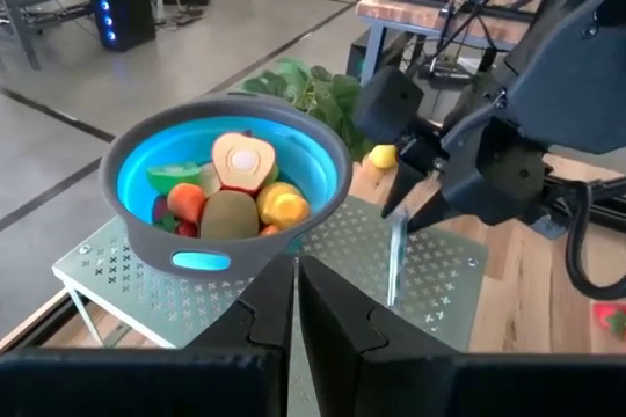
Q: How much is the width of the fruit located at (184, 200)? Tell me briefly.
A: The width of the fruit located at (184, 200) is 3.0cm.
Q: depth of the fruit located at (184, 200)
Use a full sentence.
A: In camera coordinates, the fruit located at (184, 200) has a depth of 30.2cm.
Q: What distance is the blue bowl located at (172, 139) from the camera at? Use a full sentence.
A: The blue bowl located at (172, 139) appears at a camera distance of 35.6cm.
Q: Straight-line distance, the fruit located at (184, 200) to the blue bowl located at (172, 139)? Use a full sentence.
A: The distance separating the fruit located at (184, 200) and the blue bowl located at (172, 139) is roughly 8.4cm.
